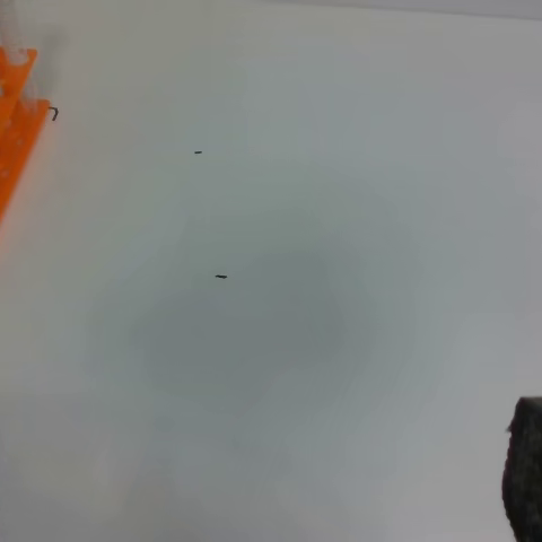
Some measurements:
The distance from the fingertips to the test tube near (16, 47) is 450mm.
